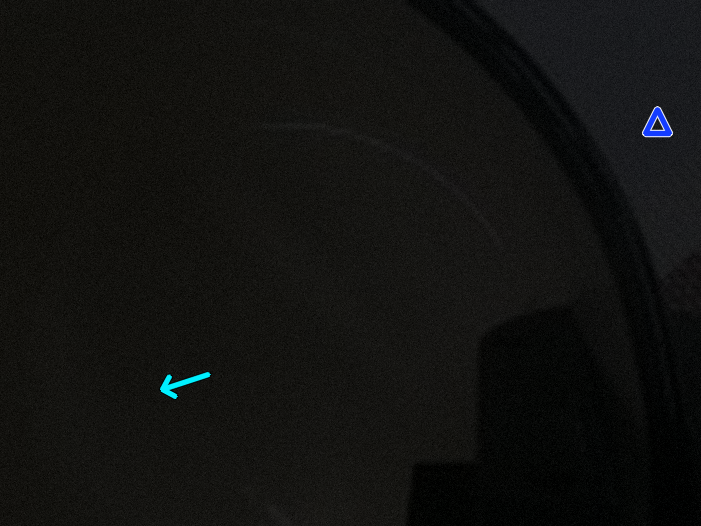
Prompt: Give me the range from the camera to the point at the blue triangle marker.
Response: approximately 207 millimeters

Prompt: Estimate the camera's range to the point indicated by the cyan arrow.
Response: approximately 168 millimeters

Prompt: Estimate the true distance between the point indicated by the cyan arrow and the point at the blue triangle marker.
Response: approximately 103 millimeters

